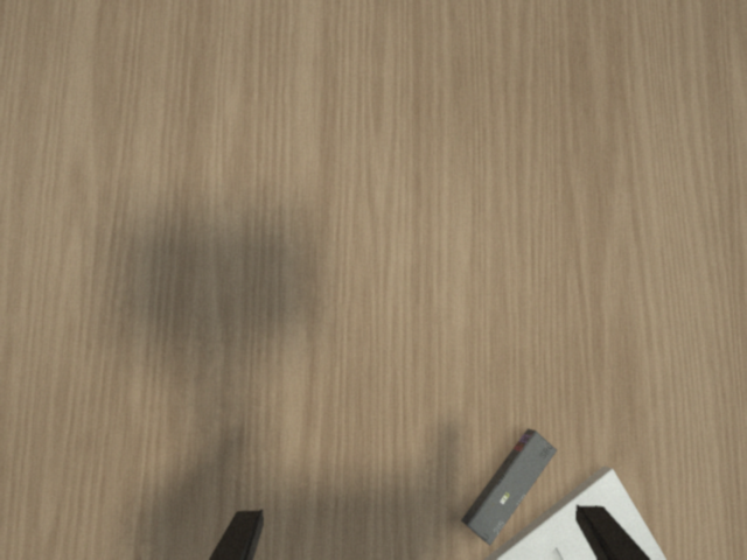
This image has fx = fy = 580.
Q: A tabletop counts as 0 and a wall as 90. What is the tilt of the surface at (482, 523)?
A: approximately 0°
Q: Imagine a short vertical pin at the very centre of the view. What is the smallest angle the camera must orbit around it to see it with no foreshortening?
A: approximately 75°
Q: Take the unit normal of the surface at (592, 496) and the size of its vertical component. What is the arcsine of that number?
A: approximately 90°
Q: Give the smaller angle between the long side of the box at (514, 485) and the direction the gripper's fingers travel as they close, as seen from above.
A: approximately 48°
